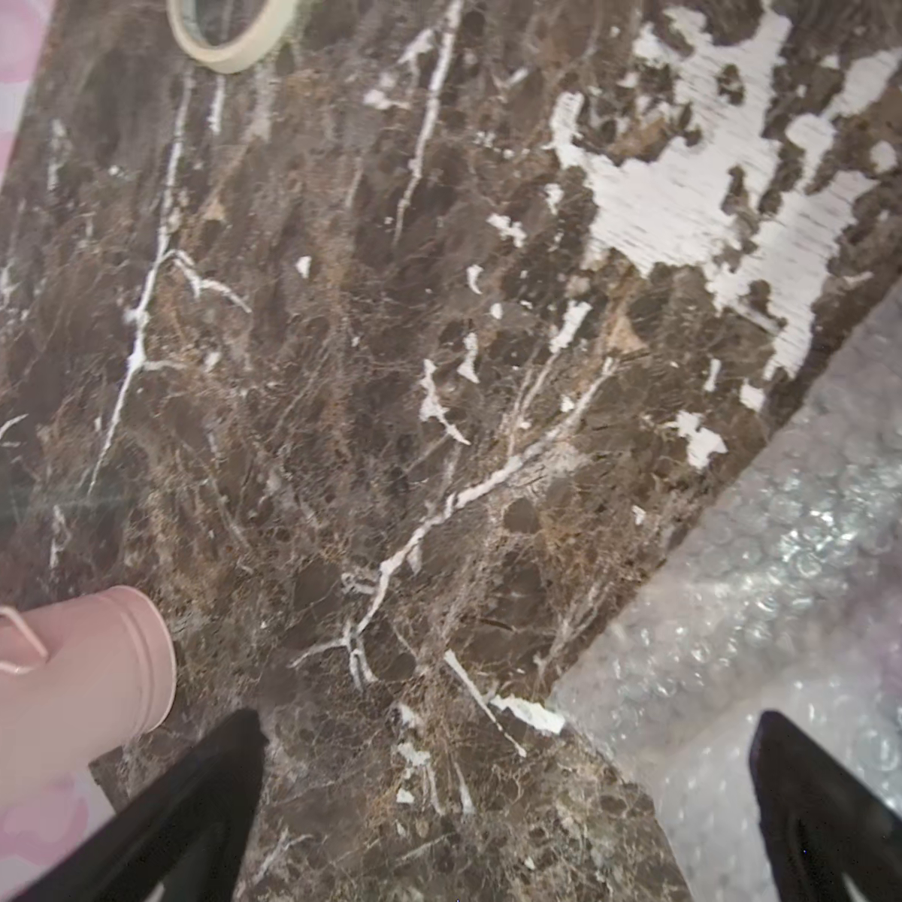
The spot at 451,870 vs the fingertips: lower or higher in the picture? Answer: The spot at 451,870 is lower in the picture.
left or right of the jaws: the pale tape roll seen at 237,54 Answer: The answer is left.
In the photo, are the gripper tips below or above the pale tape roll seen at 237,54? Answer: The gripper tips appear below the pale tape roll seen at 237,54 in the photo.
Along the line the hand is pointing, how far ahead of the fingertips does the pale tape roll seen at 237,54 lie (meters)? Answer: About 0.269 meters.
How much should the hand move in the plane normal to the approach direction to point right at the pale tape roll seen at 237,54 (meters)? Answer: Go 0.142 meters to the left and 0.143 meters up.
